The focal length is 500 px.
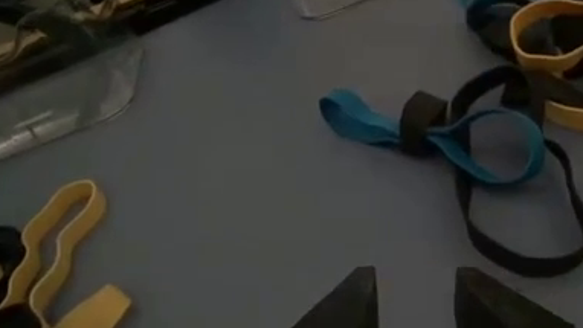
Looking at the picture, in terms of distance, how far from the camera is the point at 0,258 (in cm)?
37.0

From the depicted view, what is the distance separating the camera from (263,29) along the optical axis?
0.521m

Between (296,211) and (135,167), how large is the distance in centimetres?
16.4

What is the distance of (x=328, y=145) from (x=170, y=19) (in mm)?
362

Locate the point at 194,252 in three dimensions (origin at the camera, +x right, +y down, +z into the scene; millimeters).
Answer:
(-58, 55, 316)

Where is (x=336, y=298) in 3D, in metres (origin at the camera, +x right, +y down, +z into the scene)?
(0.008, 0.024, 0.086)

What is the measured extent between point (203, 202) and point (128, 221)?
0.057m

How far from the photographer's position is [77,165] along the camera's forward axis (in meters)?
0.447

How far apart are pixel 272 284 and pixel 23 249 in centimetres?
18.8

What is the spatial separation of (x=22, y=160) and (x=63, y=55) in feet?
0.519

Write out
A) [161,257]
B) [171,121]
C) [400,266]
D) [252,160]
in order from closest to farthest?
[400,266]
[161,257]
[252,160]
[171,121]

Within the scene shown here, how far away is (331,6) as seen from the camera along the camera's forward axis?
0.499m

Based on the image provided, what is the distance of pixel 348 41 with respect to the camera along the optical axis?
1.451 feet

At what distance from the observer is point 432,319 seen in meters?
0.222

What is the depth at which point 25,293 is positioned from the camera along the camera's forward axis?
13.33 inches

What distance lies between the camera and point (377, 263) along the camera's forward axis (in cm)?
25.8

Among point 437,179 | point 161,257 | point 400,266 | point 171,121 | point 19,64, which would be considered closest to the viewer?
point 400,266

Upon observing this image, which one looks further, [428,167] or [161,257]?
[161,257]

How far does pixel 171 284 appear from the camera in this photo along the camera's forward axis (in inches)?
11.93

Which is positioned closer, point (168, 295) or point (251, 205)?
point (168, 295)

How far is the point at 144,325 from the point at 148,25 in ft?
1.415

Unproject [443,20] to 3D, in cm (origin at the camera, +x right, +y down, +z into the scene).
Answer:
(12.8, -12.1, 41.4)

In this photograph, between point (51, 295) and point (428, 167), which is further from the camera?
point (51, 295)
